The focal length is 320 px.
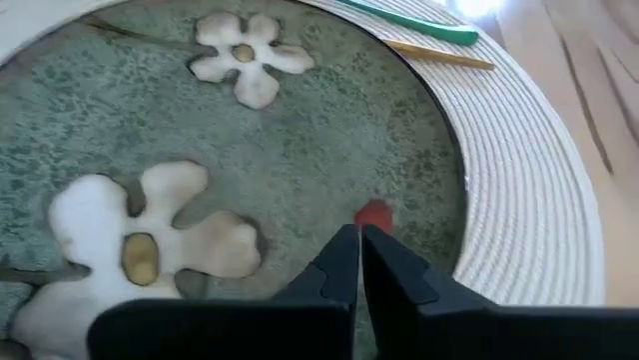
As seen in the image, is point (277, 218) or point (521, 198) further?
point (521, 198)

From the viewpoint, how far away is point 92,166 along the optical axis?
0.150 metres

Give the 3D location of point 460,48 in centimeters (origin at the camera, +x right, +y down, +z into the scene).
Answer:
(10.9, -10.6, 25.3)

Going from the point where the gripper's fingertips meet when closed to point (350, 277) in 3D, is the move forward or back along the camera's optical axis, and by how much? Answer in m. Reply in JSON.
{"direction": "back", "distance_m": 0.040}

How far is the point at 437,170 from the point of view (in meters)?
0.177

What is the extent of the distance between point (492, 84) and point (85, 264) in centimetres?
27.4

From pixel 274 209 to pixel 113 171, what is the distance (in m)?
0.077

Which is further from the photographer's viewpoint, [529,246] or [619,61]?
[619,61]

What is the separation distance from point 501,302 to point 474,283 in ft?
0.050

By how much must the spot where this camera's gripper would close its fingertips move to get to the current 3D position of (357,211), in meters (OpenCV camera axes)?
(0.008, -0.005, 0.053)

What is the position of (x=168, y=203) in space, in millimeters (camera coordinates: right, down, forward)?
(-71, 10, 148)

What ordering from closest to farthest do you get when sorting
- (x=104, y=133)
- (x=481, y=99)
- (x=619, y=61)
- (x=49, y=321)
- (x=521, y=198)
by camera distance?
(x=49, y=321) < (x=104, y=133) < (x=521, y=198) < (x=481, y=99) < (x=619, y=61)

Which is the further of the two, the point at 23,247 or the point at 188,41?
the point at 188,41

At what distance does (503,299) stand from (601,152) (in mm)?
155

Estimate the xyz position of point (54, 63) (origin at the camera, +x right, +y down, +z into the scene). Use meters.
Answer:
(-0.135, -0.060, 0.161)

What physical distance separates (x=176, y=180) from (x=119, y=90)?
0.061 metres

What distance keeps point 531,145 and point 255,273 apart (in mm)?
199

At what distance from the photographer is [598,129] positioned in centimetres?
24.2

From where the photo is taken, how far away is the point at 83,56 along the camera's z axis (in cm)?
16.6

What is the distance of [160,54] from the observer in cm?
18.0

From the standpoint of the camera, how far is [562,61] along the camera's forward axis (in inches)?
10.96

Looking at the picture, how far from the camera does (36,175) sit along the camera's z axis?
5.53 inches

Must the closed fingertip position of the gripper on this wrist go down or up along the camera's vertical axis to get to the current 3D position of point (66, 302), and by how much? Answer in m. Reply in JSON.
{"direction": "down", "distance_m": 0.026}

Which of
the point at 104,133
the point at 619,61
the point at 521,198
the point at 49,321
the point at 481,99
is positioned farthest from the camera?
the point at 619,61

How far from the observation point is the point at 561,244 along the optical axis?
181mm

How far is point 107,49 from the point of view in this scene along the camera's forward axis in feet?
0.560

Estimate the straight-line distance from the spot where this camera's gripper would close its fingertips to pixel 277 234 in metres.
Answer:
0.051
